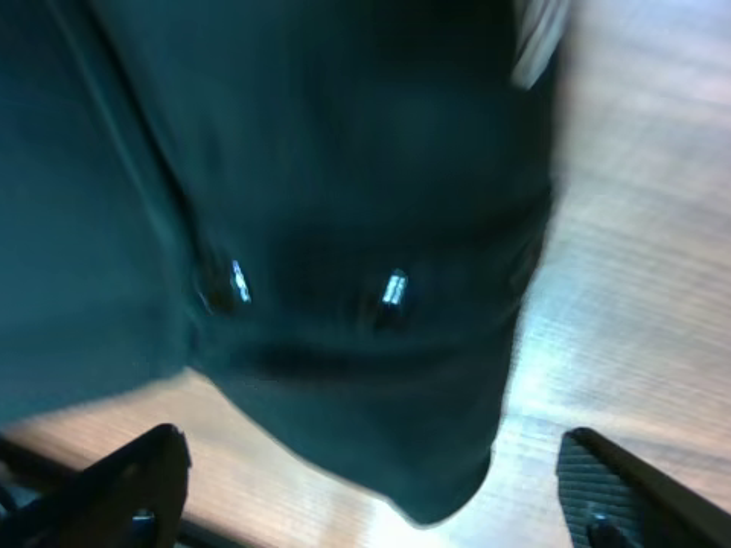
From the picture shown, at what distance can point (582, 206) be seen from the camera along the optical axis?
0.563 ft

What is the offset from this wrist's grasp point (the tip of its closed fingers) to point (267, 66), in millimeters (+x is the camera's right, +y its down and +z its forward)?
(-27, -90, 38)

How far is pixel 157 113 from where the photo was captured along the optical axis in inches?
5.93

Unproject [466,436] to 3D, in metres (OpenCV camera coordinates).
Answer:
(0.039, 0.062, 0.189)

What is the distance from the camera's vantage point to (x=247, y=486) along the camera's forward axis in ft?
1.011

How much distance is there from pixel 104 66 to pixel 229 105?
0.046 m

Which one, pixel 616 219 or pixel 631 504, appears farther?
pixel 616 219

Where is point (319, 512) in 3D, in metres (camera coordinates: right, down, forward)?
(-0.028, 0.143, 0.296)

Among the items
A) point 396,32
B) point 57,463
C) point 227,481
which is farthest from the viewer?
point 57,463

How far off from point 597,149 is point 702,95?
0.106ft

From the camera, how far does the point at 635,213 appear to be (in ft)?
0.547

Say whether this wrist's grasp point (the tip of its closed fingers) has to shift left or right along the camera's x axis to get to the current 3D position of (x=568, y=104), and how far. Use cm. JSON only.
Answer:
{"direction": "right", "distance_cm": 6.5}

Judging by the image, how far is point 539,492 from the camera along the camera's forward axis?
0.233 metres

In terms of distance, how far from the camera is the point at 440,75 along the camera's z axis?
0.128 metres

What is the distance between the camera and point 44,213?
0.191 m

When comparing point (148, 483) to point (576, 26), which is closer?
point (148, 483)

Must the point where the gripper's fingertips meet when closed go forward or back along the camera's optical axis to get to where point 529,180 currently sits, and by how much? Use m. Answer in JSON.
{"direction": "forward", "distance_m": 0.053}

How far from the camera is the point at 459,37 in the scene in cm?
12.4

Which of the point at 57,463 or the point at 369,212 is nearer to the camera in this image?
the point at 369,212

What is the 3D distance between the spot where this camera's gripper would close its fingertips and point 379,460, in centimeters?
9.7

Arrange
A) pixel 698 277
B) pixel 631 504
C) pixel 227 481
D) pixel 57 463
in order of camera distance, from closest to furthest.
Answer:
pixel 631 504 < pixel 698 277 < pixel 227 481 < pixel 57 463

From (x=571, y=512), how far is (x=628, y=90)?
5.02 inches

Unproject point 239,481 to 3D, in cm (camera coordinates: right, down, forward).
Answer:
(-7.8, 13.0, 31.0)

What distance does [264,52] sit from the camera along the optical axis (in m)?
0.132

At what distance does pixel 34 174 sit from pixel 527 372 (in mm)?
208

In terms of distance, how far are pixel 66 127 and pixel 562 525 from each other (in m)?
0.272

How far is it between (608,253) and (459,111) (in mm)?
84
